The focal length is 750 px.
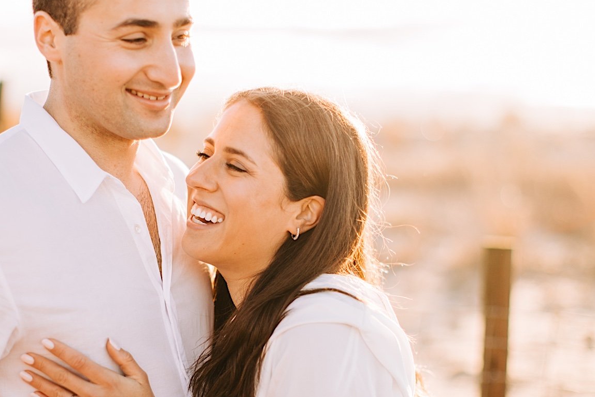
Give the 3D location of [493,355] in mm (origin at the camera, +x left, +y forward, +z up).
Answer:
(-926, 3604, -746)

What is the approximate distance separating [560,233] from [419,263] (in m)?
2.62

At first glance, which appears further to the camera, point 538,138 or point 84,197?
point 538,138

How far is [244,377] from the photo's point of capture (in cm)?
210

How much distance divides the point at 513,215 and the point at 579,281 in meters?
2.17

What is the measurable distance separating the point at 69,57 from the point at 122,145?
315 millimetres

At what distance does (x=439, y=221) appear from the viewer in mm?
12162

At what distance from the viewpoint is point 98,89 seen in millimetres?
2235

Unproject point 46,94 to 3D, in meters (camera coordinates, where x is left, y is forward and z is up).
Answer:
(0.83, 2.44, 0.34)

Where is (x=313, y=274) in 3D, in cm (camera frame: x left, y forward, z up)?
(-5, 231, -23)

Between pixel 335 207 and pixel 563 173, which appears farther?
pixel 563 173

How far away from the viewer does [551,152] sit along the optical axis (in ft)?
60.8

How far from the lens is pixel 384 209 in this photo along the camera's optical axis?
13.2 metres

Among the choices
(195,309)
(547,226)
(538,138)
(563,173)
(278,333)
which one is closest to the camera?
(278,333)

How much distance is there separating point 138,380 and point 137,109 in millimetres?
811

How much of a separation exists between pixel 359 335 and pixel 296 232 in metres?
0.50

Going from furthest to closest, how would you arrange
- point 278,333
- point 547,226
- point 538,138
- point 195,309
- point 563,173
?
point 538,138
point 563,173
point 547,226
point 195,309
point 278,333

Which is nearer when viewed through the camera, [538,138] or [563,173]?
[563,173]

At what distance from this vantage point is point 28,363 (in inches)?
77.0

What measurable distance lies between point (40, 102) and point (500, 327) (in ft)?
7.62

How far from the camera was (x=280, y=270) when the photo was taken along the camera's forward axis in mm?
2354

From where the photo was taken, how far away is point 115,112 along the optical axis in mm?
2254

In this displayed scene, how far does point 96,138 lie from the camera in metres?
2.32
